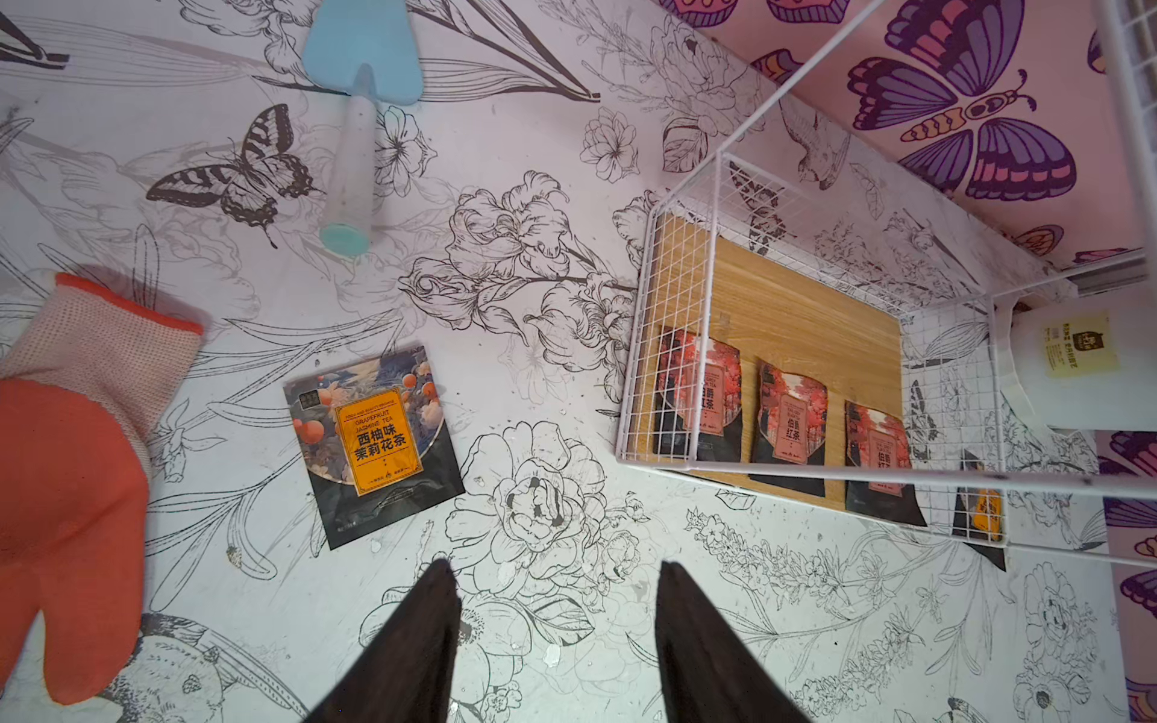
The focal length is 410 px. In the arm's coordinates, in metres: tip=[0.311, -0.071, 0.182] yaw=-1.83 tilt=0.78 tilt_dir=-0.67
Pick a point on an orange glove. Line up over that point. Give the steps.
Orange glove: at (94, 367)
Where the gripper would land: (459, 505)
Offset right in the image ~ -0.179 m
Offset up in the image ~ 0.069 m
Image right, in the arm's axes = (cos(yaw), sin(yaw)) = (cos(-1.83), sin(-1.83)) = (-0.256, -0.967)
Image up, in the arm's axes = (-sin(yaw), cos(yaw)) = (0.967, -0.256)
Move = offset right * image right + offset up * image up = -0.179 * (-0.256, -0.967) + 0.069 * (0.967, -0.256) = (0.113, 0.155) m
Goal = tip + move = (0.311, -0.071) + (0.113, 0.155) = (0.424, 0.084) m
Length of the move = sqrt(0.113**2 + 0.155**2) = 0.192 m
Already lined up (within 0.02 m)? 0.192 >= 0.02, so no
